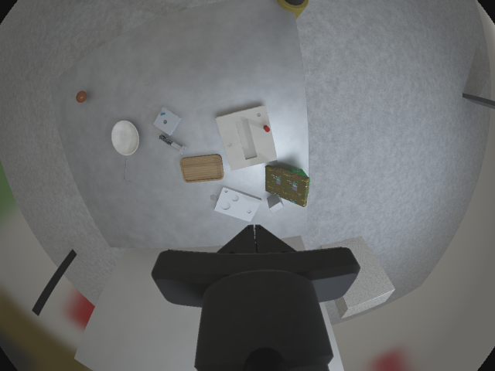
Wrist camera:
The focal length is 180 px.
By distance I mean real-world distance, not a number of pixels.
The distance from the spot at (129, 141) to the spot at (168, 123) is 6.4 inches.
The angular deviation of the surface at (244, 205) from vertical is 89 deg.
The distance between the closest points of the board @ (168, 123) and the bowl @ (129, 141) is 2.3 inches.
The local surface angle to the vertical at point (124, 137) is 90 deg.
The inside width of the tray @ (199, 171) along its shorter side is 2.7 inches.
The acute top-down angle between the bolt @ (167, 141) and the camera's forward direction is 51 deg.
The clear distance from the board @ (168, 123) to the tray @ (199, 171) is 3.2 inches.
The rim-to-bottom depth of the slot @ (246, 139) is 0.4 inches.
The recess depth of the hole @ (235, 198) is 0.2 inches.
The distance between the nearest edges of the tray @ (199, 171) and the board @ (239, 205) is 1.0 inches.
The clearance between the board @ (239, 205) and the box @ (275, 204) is 0.7 inches.
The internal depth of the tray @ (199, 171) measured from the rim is 0.3 inches.
